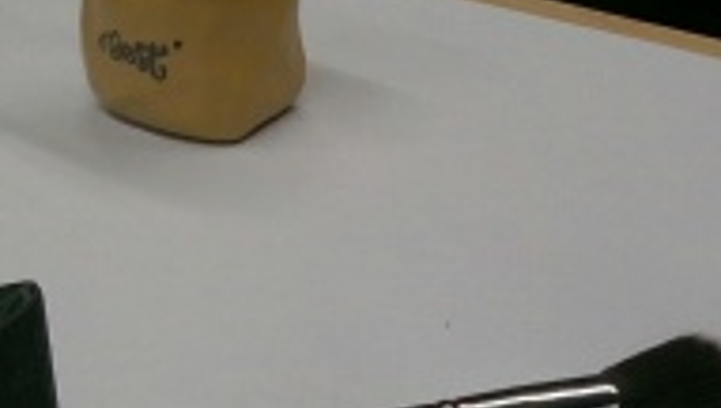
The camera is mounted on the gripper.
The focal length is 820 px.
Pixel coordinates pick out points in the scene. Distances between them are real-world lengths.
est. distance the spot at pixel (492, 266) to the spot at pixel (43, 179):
15.6 centimetres
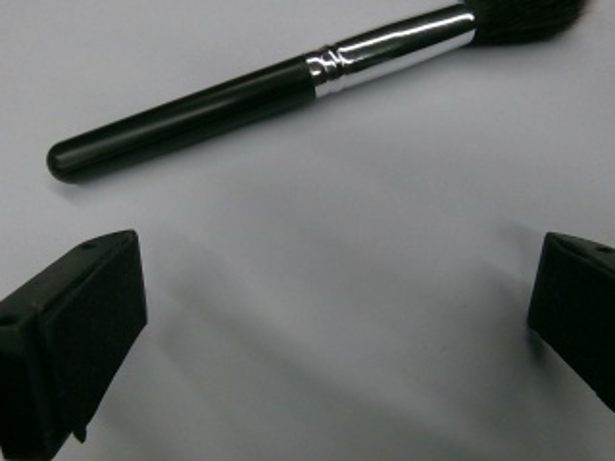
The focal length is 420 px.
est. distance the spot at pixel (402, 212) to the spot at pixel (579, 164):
4.9 centimetres
